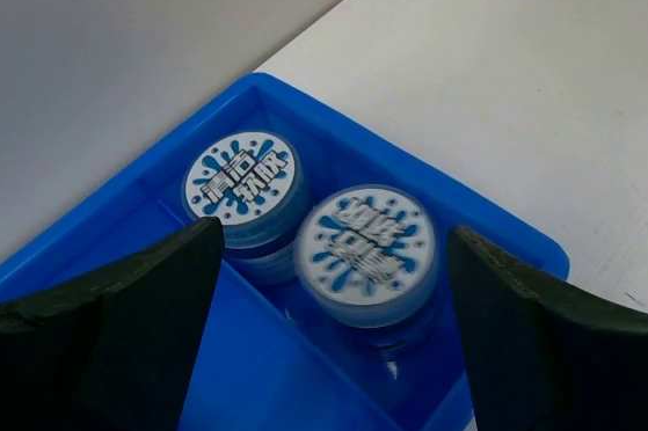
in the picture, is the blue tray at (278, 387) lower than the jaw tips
Yep
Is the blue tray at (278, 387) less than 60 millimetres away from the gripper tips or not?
Nope
